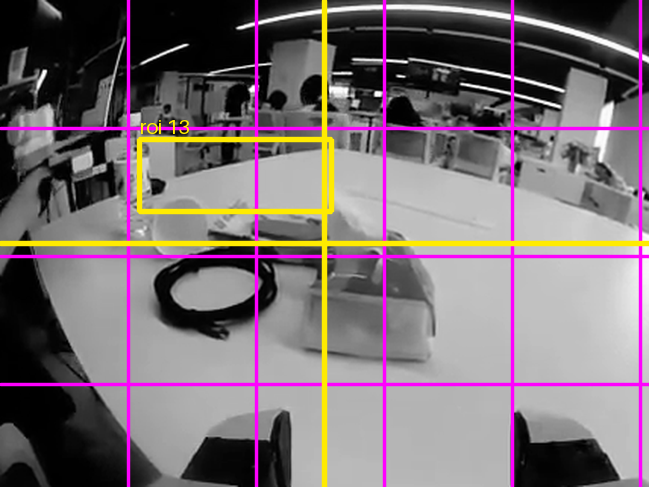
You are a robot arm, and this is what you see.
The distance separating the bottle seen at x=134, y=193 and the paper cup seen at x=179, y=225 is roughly 111 millimeters.
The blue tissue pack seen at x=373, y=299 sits 229 millimeters from the camera.
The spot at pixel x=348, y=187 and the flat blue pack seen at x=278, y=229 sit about 359 millimeters from each other.
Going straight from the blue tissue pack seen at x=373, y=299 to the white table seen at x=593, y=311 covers 306 millimeters.
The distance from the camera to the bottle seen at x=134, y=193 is 402 millimeters.
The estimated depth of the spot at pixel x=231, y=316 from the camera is 265 millimeters.
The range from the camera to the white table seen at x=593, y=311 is 291 millimeters.
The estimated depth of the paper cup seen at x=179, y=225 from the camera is 375 millimeters.
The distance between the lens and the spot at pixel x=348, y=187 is 736 millimeters.
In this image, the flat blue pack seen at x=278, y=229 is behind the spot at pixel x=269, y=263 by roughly 67 millimeters.
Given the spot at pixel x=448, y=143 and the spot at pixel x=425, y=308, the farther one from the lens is the spot at pixel x=448, y=143.
